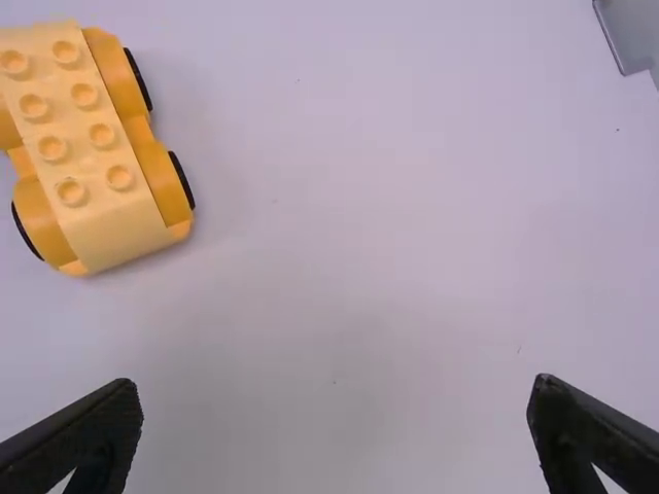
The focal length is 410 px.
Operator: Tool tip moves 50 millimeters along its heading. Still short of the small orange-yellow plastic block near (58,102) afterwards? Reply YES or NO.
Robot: YES
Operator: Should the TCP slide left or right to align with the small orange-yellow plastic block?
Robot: left
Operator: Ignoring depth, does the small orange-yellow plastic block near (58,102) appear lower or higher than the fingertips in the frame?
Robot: higher
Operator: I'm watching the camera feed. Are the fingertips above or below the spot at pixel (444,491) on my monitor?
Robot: above
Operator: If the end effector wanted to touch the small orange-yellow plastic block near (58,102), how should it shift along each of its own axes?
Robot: 95 millimeters left; 59 millimeters up; 76 millimeters forward
